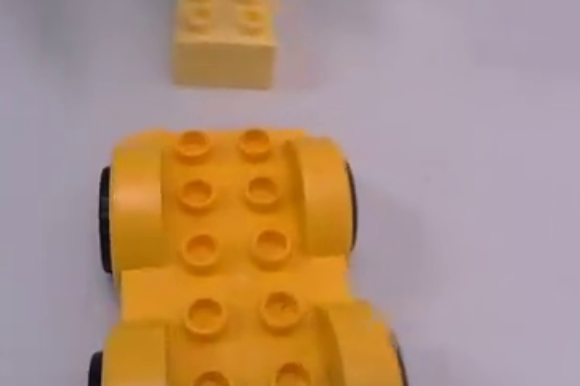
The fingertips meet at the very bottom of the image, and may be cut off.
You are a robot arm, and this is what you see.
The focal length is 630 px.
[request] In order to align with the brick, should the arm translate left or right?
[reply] Looks like left.
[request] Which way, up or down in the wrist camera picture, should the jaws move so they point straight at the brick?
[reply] Nudge it up.
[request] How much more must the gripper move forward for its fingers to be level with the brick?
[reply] Approx. 12.6 centimetres.
